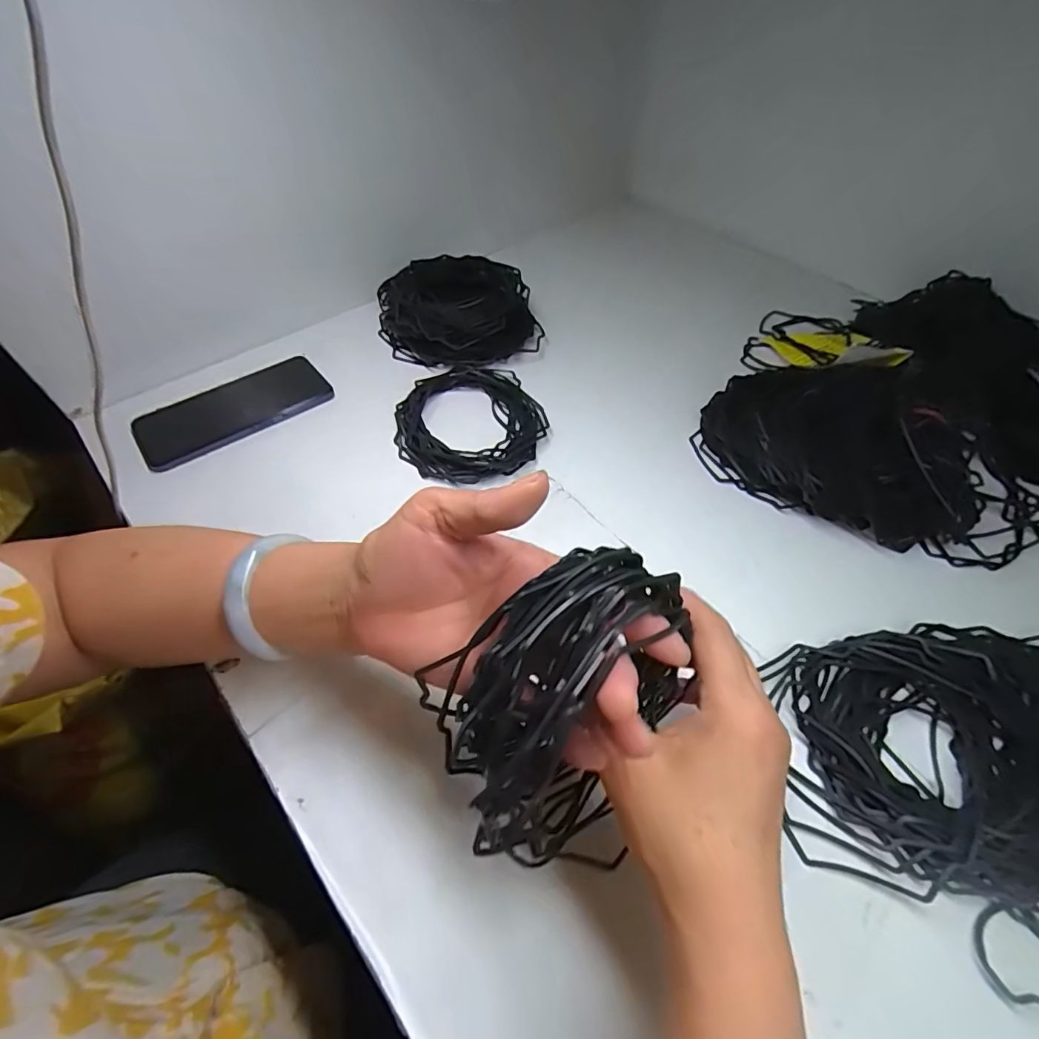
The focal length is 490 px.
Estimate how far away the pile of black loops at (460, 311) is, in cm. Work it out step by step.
Opposite edges: (379, 329), (542, 329)
True size across the line of sight ≈ 17.7 cm
Size in pixels = 542 - 379 = 163 px
Distance = focal length · true size / size in pixels = 490 · 17.7 / 163 = 53.2 cm
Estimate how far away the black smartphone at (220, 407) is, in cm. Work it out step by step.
Opposite edges: (138, 449), (322, 375)
True size across the line of sight ≈ 18.4 cm
Size in pixels = √((322 - 138)² + (449 - 375)²) = 198 px
Distance = focal length · true size / size in pixels = 490 · 18.4 / 198 = 45.5 cm
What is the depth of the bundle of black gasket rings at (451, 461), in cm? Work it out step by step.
Opposite edges: (395, 424), (549, 424)
True size across the line of sight ≈ 14.1 cm
Size in pixels = 549 - 395 = 154 px
Distance = focal length · true size / size in pixels = 490 · 14.1 / 154 = 44.9 cm
